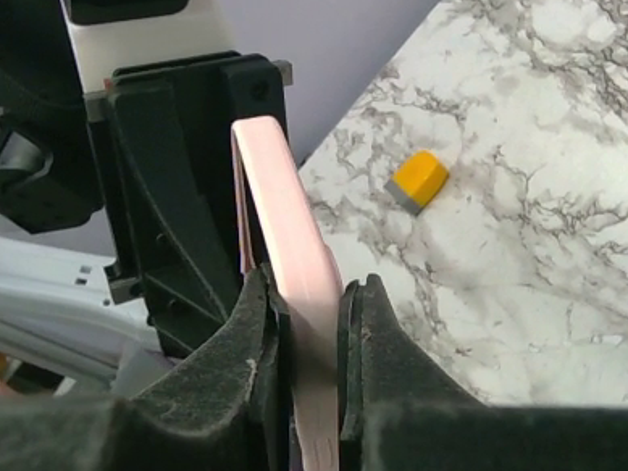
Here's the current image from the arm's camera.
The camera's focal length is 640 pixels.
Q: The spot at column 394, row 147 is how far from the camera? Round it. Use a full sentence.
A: From the lens, the spot at column 394, row 147 is about 65 cm away.
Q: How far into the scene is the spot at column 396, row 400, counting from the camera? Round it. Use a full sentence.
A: The photo places the spot at column 396, row 400 at a depth of 8 cm.
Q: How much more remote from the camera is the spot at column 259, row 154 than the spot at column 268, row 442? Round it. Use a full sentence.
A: The depth of the spot at column 259, row 154 exceeds that of the spot at column 268, row 442 by 7 cm.
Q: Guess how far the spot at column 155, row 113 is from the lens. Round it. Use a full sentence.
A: The camera sees the spot at column 155, row 113 at a depth of 22 cm.
